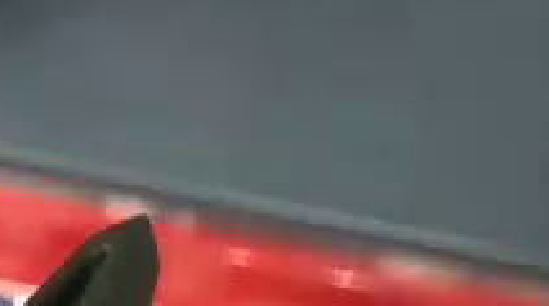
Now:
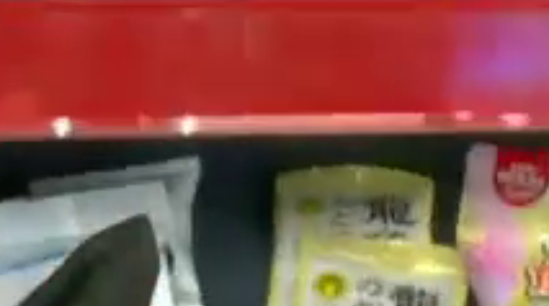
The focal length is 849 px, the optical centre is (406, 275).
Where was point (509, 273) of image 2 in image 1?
out of view
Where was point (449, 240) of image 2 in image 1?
out of view
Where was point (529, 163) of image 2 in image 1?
out of view
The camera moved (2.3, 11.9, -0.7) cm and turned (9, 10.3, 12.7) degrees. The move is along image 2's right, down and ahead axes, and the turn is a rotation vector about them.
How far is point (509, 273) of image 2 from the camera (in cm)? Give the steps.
Match in image 1: out of view, so can't triangulate
Estimated depth ≈ 53.4 cm
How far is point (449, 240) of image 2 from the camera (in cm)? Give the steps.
Match in image 1: out of view, so can't triangulate
Estimated depth ≈ 69.0 cm
